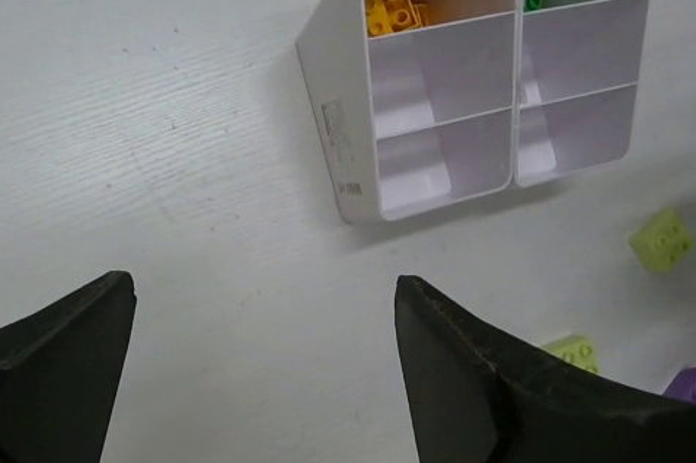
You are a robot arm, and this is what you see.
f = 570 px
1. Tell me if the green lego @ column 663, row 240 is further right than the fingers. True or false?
true
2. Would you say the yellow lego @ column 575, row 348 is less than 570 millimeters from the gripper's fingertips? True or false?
true
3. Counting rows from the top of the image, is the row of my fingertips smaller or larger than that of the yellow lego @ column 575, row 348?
The row number is smaller for the fingertips.
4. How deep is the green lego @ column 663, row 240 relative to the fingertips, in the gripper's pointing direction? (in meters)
0.195 meters from the fingertips.
